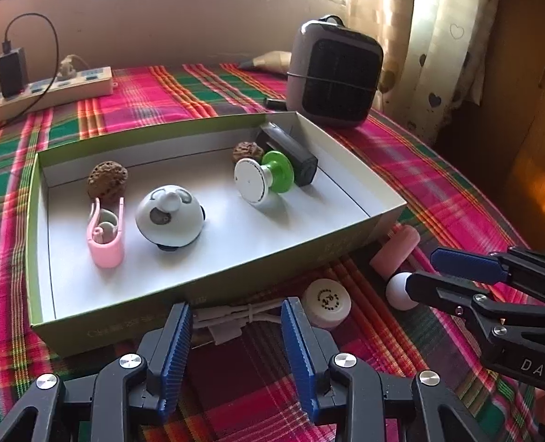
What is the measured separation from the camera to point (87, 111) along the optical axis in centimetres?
27.8

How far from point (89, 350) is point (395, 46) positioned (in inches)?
24.65

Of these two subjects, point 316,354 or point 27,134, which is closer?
point 316,354

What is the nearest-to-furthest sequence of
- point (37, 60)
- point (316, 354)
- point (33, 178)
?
point (316, 354), point (33, 178), point (37, 60)

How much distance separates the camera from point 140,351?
0.077 meters

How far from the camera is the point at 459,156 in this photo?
89.2 cm

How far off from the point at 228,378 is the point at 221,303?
1.54 inches

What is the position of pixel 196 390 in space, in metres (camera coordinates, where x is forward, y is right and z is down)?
(0.114, -0.033, 0.079)

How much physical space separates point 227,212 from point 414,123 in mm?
924

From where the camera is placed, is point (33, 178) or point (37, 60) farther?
point (37, 60)

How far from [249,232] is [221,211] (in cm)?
2.6

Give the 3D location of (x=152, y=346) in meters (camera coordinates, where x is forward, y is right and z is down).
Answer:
(0.080, -0.038, 0.040)

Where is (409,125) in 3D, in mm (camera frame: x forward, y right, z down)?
(893, 489, -334)

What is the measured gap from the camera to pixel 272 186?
0.724 ft

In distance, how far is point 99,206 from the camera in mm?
155

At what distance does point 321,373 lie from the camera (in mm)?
74

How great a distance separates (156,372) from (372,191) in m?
0.206

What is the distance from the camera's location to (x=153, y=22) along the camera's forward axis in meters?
0.433

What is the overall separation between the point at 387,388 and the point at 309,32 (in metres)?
0.334

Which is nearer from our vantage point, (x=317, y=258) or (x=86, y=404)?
(x=86, y=404)

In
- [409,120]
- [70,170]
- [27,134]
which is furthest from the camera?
[409,120]

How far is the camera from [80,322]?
91 millimetres

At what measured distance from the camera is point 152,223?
0.154 meters
